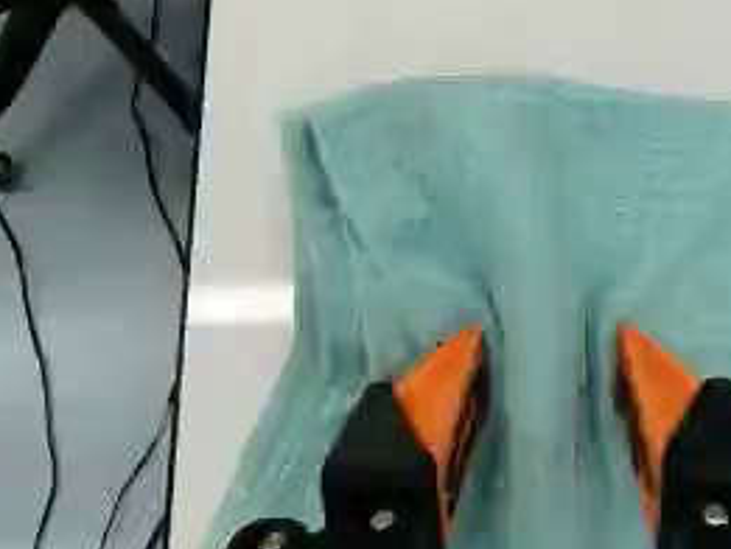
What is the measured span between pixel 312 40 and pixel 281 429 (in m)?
0.14

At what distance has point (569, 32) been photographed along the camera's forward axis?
22.8 cm

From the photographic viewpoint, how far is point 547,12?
232mm

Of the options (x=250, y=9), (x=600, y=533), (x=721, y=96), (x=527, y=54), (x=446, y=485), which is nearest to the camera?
(x=446, y=485)

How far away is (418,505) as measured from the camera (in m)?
0.13

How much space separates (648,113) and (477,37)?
71 millimetres

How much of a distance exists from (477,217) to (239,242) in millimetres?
83

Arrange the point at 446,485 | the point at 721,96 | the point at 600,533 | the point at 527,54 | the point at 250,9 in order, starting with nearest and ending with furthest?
the point at 446,485, the point at 600,533, the point at 721,96, the point at 527,54, the point at 250,9

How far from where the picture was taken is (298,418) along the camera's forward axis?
210 millimetres

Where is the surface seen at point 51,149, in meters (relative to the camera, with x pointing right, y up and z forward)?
(-0.487, 0.206, 1.250)

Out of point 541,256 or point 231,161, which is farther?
point 231,161

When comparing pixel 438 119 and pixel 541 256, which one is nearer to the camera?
pixel 541 256

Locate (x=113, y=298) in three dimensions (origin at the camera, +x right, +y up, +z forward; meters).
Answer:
(-0.363, -0.033, 1.157)

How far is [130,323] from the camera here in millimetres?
1140

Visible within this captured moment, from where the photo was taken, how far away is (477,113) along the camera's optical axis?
209 mm

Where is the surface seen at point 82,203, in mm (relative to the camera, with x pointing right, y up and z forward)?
(-426, 116, 1211)

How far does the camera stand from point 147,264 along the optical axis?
115.6 centimetres

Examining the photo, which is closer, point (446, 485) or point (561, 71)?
point (446, 485)

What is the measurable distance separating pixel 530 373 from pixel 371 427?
0.06 meters

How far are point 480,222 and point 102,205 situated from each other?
109.6 cm

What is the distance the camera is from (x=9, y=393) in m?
1.16

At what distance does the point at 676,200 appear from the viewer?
7.38 inches
